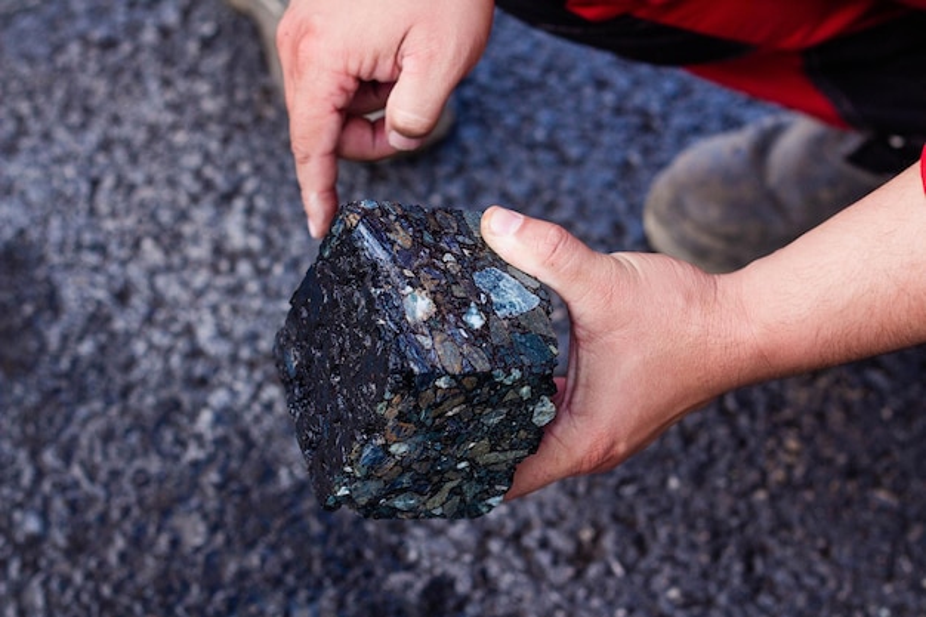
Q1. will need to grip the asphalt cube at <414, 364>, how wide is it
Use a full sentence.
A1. Measured across, the asphalt cube at <414, 364> comes to 0.104 metres.

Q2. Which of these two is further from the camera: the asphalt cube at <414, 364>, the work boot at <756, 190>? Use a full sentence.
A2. Given the asphalt cube at <414, 364> and the work boot at <756, 190>, the farther one from the lens is the work boot.

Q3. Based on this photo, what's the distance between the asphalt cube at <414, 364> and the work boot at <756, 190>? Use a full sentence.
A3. Measured in 3D, the distance from the asphalt cube at <414, 364> to the work boot at <756, 190> is 0.383 metres.

